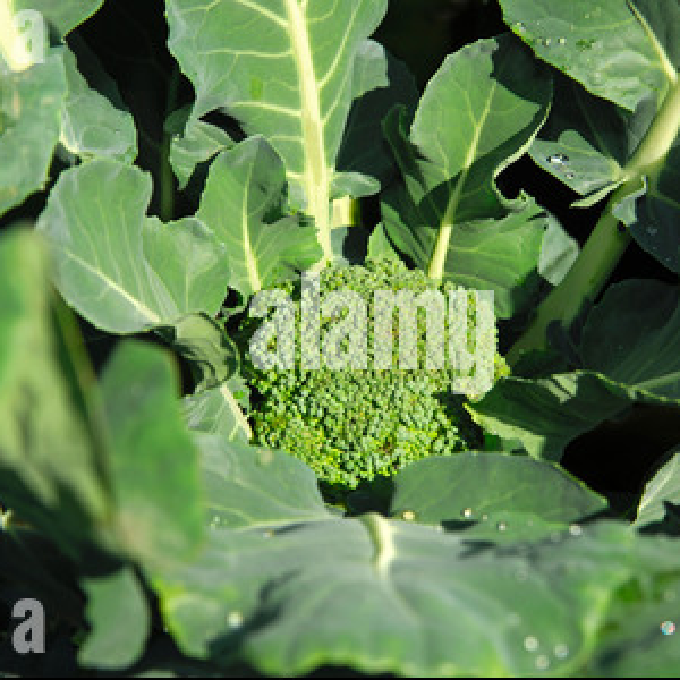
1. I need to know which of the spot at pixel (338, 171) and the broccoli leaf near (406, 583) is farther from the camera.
The spot at pixel (338, 171).
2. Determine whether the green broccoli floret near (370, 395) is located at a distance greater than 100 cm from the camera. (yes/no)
No.
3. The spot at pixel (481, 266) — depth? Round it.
68 cm.
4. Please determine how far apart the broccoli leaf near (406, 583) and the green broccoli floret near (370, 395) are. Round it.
16 cm.
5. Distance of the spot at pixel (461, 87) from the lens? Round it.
63 cm.
